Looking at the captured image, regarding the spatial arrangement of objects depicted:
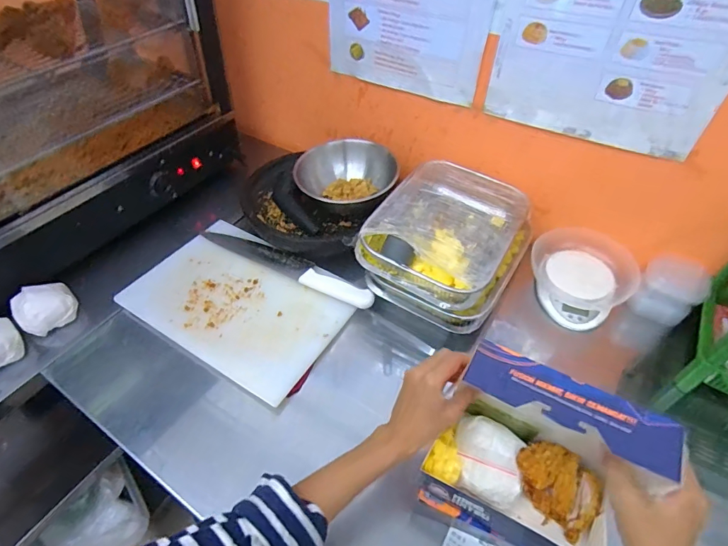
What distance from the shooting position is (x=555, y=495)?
1.437ft

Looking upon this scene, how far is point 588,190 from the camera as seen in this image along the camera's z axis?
762mm

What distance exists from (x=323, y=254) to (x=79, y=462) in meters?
0.910

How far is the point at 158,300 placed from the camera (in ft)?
2.190

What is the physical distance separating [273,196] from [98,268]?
34.3cm

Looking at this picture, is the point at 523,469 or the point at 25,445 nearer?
the point at 523,469

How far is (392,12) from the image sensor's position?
26.91 inches

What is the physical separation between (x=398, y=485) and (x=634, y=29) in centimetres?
66.1

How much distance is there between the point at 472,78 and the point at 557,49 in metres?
0.129

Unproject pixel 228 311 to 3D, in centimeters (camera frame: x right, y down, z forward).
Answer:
(-22.3, 6.3, 67.3)

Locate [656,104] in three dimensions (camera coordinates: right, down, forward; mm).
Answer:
(392, -227, 591)

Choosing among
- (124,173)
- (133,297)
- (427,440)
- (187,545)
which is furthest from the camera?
(124,173)

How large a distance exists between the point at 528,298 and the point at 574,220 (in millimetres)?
165

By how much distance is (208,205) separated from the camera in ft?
2.949

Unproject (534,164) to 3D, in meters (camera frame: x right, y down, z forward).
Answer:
(0.307, -0.198, 0.785)

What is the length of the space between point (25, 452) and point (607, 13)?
1447mm

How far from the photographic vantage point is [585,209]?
77.3cm

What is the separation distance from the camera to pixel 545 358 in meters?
0.832

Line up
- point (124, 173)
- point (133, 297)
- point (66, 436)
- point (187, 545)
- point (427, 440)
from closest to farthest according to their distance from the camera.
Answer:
point (187, 545) < point (427, 440) < point (133, 297) < point (124, 173) < point (66, 436)

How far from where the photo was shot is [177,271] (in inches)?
28.05

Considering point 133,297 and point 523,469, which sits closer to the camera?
point 523,469

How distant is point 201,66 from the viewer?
797 millimetres

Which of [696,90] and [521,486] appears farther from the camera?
[696,90]
